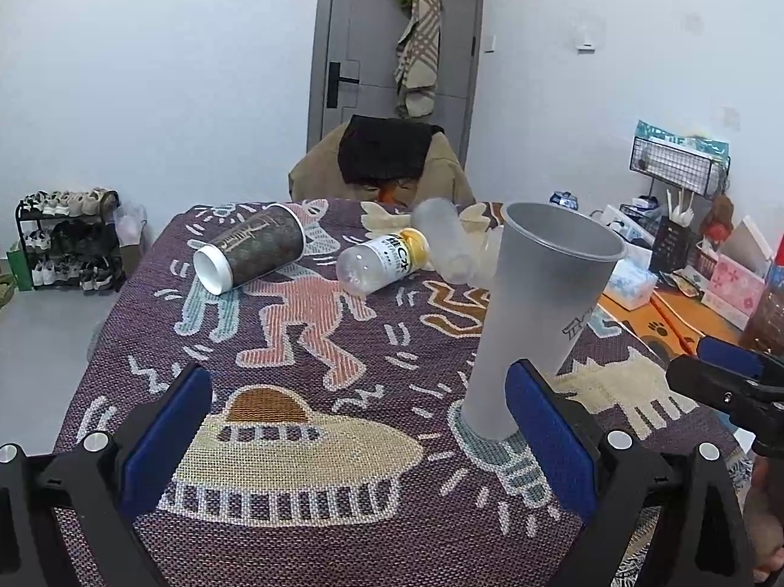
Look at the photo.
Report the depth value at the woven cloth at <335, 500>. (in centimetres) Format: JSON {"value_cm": 21.7}
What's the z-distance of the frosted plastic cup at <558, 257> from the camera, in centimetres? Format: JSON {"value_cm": 17.5}
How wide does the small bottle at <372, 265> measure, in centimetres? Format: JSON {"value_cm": 5.9}
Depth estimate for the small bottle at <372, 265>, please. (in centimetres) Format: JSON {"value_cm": 44.7}
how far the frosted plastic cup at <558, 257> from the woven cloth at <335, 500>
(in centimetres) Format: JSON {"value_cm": 21.2}
